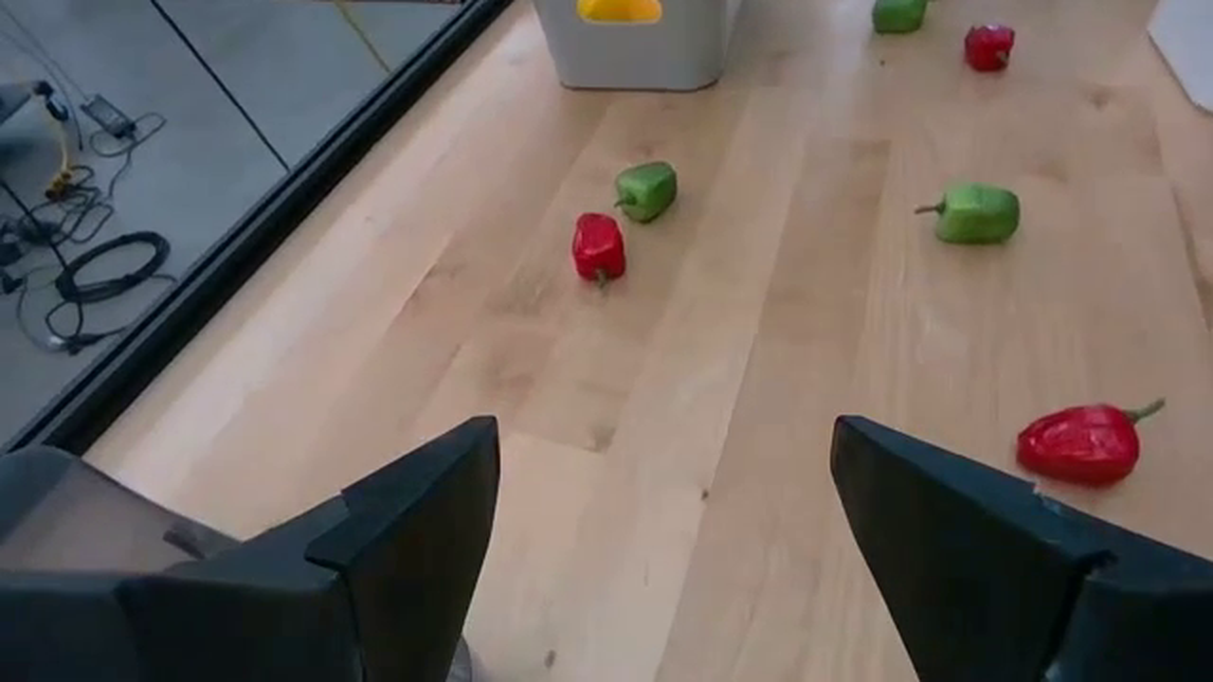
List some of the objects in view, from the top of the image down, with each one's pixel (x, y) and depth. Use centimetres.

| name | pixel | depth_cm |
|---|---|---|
| red pepper | [988, 48] | 40.0 |
| gray plastic bin | [685, 50] | 41.6 |
| black power adapter | [105, 112] | 245.3 |
| green pepper | [645, 190] | 34.4 |
| green pepper | [967, 213] | 30.3 |
| black power adapter | [35, 233] | 198.7 |
| red pepper | [597, 241] | 32.1 |
| red pepper | [1098, 444] | 22.2 |

